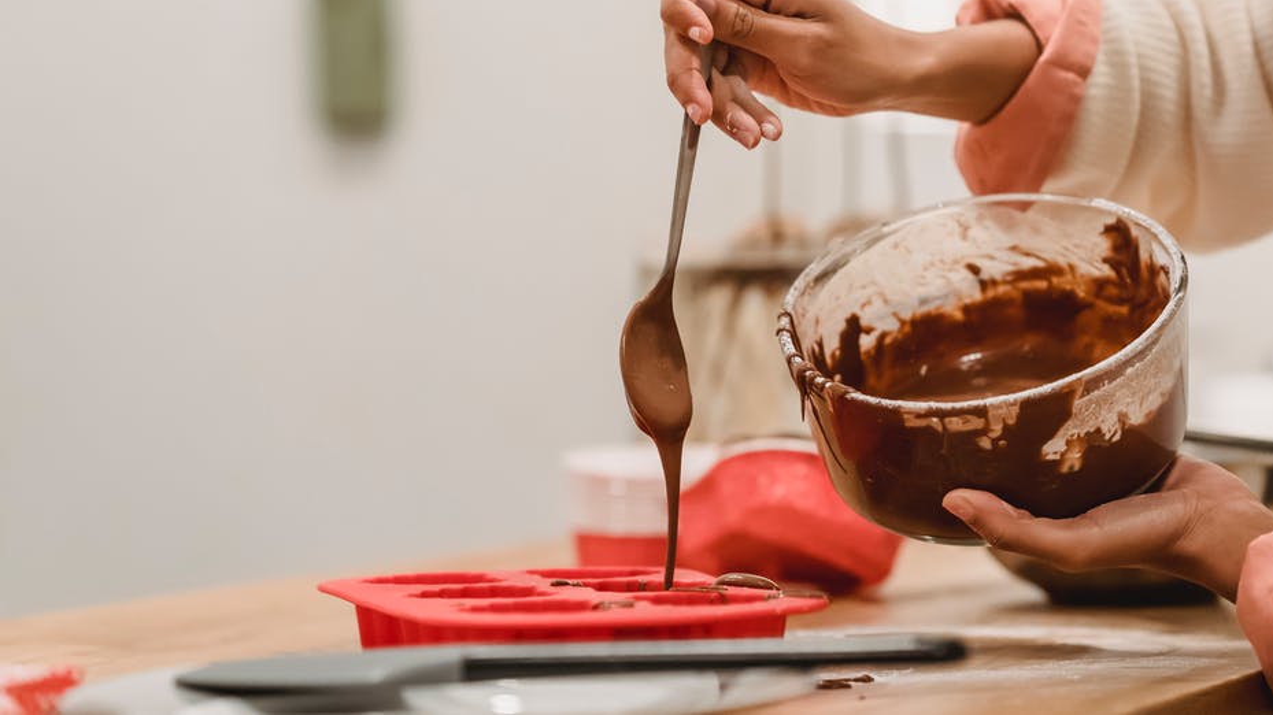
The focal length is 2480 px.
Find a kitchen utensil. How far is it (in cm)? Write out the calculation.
Location: (551, 660)
Endpoints: (176, 681), (959, 641)
Size in pixels = √((959 - 176)² + (681 - 641)²) = 784 px
Actual size ≈ 28.4 cm
Depth = focal length · actual size / size in pixels = 2480 · 28.4 / 784 = 89.8 cm
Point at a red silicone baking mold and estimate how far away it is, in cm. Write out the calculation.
Location: (561, 607)
Endpoints: (319, 586), (822, 607)
Size in pixels = √((822 - 319)² + (607 - 586)²) = 503 px
Actual size ≈ 19.8 cm
Depth = focal length · actual size / size in pixels = 2480 · 19.8 / 503 = 97.6 cm
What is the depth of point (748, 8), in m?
1.150
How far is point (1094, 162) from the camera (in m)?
1.251
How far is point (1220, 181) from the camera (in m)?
1.308
